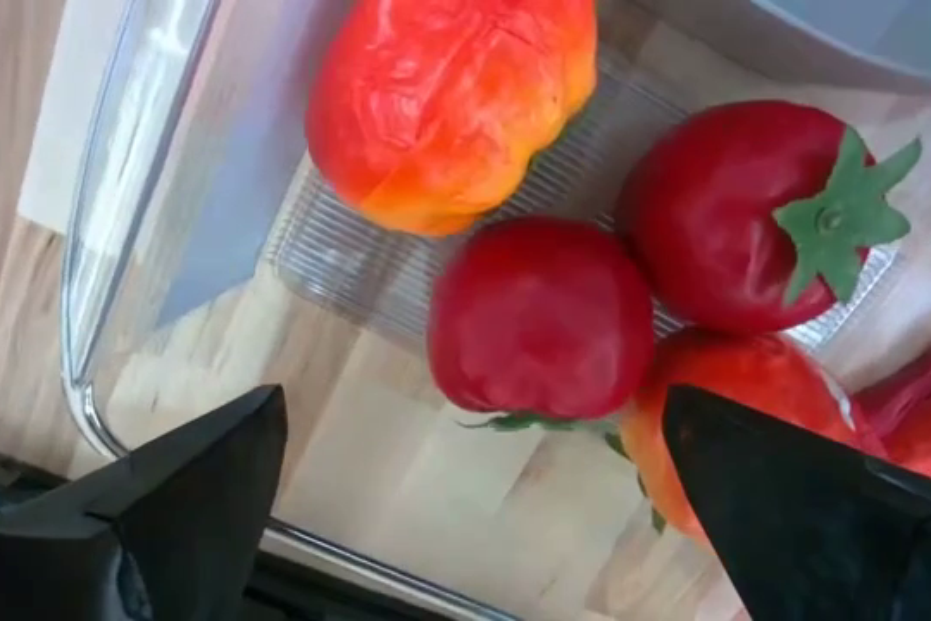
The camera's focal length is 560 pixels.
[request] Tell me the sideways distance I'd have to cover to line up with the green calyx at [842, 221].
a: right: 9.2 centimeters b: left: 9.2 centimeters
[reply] a
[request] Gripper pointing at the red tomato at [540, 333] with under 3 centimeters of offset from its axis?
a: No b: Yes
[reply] b
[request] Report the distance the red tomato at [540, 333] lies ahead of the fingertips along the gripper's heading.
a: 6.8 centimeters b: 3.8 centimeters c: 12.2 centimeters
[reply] b
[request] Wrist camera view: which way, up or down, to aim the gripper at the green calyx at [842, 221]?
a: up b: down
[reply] a
